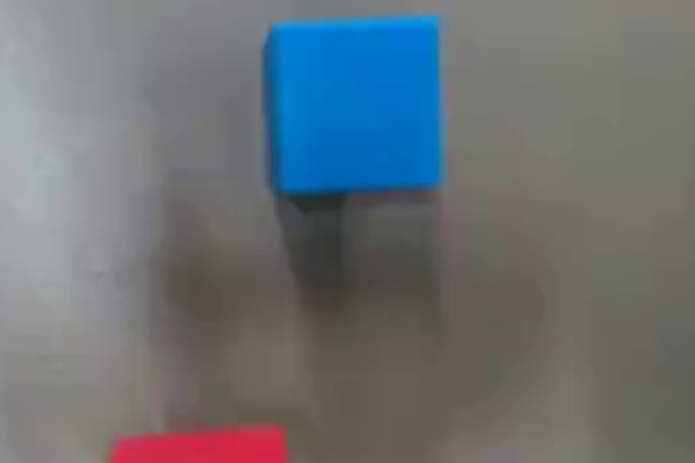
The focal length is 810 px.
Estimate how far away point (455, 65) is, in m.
0.200
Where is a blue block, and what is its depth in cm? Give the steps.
Position in the image: (353, 123)
Endpoints: (350, 18), (358, 190)
Size in pixels = √((358 - 350)² + (190 - 18)²) = 172 px
Actual size ≈ 3.5 cm
Distance from the camera = focal length · actual size / size in pixels = 810 · 3.5 / 172 = 16.5 cm
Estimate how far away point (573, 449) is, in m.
0.218
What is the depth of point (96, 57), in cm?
19.4
